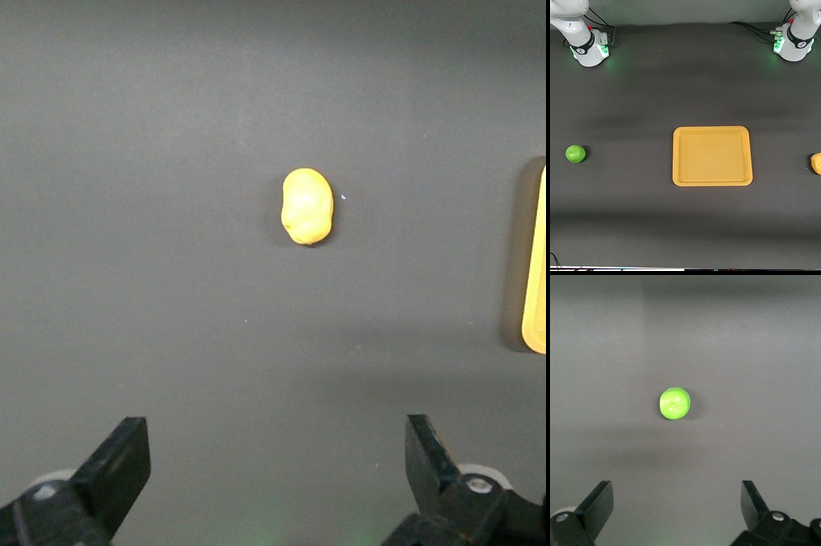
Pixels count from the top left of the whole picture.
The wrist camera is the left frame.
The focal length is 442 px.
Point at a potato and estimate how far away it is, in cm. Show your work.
Pixel: (307, 207)
Edges: (307, 168), (307, 245)
Apparent span = 245 - 168 = 77 px
Actual span ≈ 9.4 cm
Distance from the camera = focal length × actual span / apparent span = 442 × 9.4 / 77 = 54.0 cm
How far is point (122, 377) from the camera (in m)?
0.640
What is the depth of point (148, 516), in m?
0.679
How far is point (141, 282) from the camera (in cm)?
61.4
